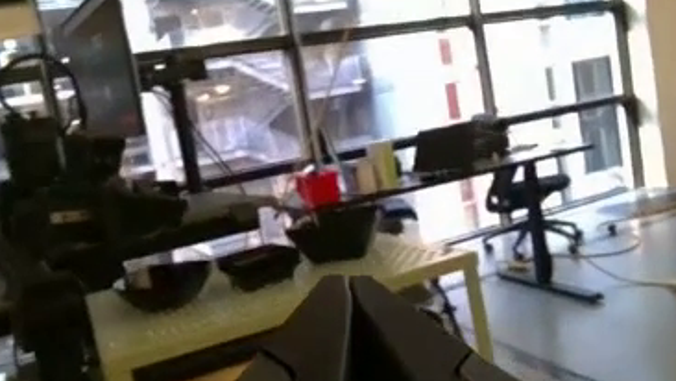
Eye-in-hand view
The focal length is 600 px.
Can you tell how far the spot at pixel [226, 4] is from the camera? Approximately 3.62 metres
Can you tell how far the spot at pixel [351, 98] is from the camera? Approximately 3.95 metres
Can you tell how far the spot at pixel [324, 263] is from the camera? Approximately 0.56 metres
